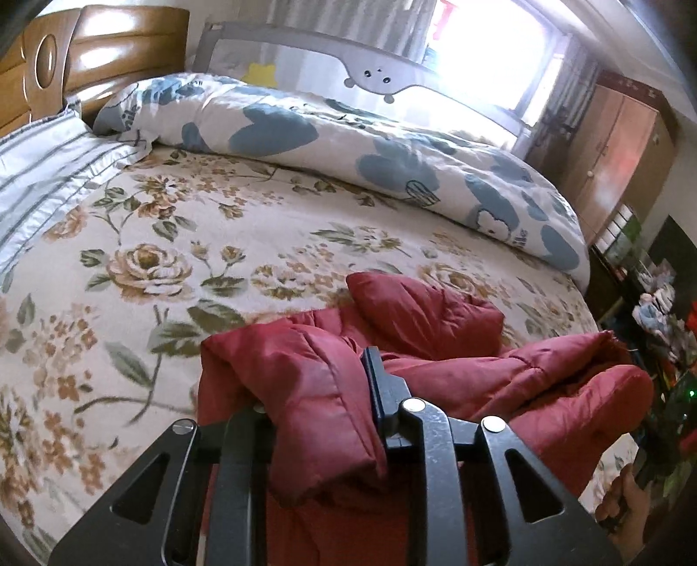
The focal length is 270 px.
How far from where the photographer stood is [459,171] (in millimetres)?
695

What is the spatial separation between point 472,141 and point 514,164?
383mm

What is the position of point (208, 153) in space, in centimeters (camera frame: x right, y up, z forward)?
(-34.6, 36.0, 61.4)

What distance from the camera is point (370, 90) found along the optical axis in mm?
1071

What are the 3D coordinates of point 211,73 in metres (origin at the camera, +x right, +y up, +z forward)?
(-0.664, 1.135, 0.991)

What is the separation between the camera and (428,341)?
1.101 feet

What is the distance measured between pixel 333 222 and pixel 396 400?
1.589ft

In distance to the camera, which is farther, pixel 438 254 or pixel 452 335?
pixel 438 254

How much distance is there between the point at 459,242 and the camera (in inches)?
25.84

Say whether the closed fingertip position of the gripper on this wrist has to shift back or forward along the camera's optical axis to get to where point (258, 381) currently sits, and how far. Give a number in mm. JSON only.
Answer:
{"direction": "back", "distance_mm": 43}

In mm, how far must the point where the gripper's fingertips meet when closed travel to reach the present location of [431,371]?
70

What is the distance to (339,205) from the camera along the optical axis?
1.956 feet

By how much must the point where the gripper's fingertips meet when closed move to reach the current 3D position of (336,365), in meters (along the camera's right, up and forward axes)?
(0.001, 0.006, -0.038)

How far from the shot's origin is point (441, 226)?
27.04 inches

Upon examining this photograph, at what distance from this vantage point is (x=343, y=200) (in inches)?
24.46

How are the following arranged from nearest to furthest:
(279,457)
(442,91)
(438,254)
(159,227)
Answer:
(279,457), (159,227), (438,254), (442,91)

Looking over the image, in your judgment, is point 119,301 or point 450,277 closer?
point 119,301

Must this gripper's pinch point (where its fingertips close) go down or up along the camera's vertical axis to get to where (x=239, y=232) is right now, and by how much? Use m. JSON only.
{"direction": "up", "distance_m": 0.125}

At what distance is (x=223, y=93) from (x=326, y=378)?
893 mm

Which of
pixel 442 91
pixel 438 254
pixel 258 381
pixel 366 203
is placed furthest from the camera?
pixel 442 91

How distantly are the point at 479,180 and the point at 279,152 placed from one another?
60.3 centimetres

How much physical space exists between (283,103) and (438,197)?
0.527m

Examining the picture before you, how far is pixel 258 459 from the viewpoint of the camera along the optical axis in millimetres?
61

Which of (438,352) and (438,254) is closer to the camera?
(438,352)

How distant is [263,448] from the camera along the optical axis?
6.9 centimetres

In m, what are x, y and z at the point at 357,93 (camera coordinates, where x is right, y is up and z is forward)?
(0.111, 0.953, 1.090)

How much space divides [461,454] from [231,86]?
100.5 centimetres
